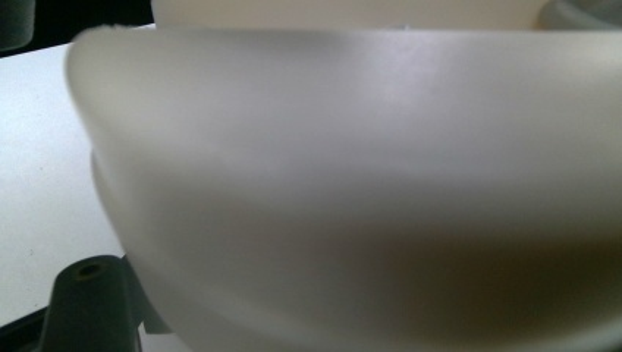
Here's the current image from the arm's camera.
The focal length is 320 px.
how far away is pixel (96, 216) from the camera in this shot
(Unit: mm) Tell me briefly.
Somewhere near 170 mm.
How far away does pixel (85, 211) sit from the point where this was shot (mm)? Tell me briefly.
About 172 mm.
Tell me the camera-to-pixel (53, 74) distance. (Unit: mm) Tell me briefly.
It's about 297 mm away.
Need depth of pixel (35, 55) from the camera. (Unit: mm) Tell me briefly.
Roughly 330 mm.
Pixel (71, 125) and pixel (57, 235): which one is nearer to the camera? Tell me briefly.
It looks like pixel (57, 235) is nearer.
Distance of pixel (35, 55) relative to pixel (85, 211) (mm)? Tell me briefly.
I get 270 mm.
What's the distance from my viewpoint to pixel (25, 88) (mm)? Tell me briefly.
Maybe 274 mm.
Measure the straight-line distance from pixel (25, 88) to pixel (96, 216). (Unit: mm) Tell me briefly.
Straight line: 194 mm.
